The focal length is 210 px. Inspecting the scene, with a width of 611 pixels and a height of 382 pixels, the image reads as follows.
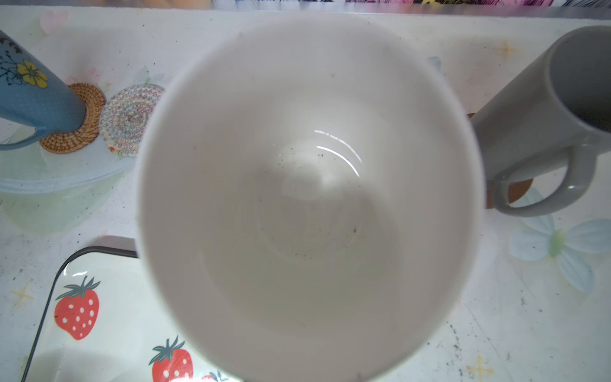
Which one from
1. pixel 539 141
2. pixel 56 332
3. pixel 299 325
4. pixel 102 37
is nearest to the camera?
pixel 299 325

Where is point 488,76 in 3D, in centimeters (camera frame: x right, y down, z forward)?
(25.1, -15.7, 28.4)

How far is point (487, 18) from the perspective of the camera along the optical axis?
0.992ft

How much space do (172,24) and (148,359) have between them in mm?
447

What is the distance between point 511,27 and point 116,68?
58.1 cm

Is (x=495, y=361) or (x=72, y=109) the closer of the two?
(x=495, y=361)

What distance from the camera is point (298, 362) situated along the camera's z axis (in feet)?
0.22

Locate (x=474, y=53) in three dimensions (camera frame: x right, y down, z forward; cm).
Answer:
(24.0, -19.0, 29.3)

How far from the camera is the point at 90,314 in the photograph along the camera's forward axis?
9.97 inches

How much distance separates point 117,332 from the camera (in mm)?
247

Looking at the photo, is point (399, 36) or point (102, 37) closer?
point (399, 36)

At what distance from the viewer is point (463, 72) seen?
0.944ft

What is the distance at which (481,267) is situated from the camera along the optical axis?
0.776ft

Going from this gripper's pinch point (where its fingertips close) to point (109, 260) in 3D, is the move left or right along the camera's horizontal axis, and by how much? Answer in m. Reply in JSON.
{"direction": "left", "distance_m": 0.227}

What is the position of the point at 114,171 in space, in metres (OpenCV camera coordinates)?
(-0.255, -0.040, 0.296)

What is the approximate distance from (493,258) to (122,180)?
46.8cm

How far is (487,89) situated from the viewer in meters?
0.28

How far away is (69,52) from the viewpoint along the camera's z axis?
1.144 ft

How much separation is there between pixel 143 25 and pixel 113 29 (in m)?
0.05

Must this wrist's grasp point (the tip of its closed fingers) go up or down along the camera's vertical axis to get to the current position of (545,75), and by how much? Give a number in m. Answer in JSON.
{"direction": "up", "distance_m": 0.130}

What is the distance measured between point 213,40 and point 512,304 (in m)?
0.50

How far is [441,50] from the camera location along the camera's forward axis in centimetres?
29.7

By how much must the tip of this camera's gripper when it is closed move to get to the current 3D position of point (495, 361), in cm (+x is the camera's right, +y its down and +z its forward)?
(20.1, 10.1, 12.3)

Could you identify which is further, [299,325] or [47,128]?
[47,128]

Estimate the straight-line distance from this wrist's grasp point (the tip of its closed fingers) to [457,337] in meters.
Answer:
0.23

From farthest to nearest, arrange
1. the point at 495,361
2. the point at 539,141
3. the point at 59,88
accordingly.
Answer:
the point at 59,88 → the point at 495,361 → the point at 539,141

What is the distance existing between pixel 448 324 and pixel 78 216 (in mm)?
470
